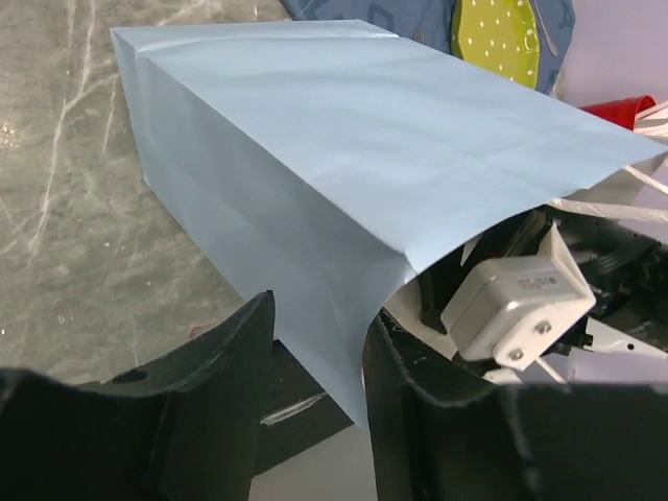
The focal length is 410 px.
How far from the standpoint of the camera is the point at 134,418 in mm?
47

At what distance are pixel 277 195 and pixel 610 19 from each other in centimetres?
81.2

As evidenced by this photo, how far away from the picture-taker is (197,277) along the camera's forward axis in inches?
14.14

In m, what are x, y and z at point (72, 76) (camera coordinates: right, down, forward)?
(-0.188, -0.127, 0.291)

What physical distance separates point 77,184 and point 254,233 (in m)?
0.195

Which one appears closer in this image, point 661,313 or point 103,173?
point 661,313

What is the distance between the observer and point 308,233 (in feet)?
0.483

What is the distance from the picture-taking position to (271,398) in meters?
0.409

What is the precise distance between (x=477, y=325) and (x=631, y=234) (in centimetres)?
12.7

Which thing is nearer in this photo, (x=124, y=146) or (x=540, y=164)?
(x=540, y=164)

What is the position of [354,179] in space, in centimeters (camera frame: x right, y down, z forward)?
(0.7, -2.5, 14.1)

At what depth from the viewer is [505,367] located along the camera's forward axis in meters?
0.183

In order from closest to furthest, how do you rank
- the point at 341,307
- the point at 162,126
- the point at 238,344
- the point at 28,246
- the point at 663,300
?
1. the point at 238,344
2. the point at 341,307
3. the point at 663,300
4. the point at 162,126
5. the point at 28,246

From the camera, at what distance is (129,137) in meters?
0.317

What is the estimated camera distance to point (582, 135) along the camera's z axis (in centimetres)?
19.1

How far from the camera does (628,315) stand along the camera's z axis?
22.2 cm

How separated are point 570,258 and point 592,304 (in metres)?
0.025

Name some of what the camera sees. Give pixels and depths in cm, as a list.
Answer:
- white-lined paper bag (344, 137): 16.4 cm
